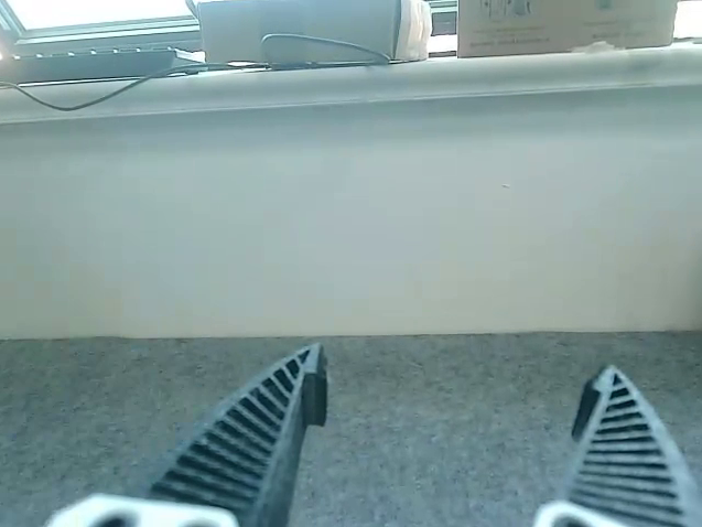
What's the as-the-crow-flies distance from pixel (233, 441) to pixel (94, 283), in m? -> 0.519
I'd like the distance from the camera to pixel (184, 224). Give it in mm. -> 506
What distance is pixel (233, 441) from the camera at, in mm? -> 89
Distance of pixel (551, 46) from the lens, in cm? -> 50.5
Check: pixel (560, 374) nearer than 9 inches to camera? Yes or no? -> No
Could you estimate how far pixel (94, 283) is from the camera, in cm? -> 54.2
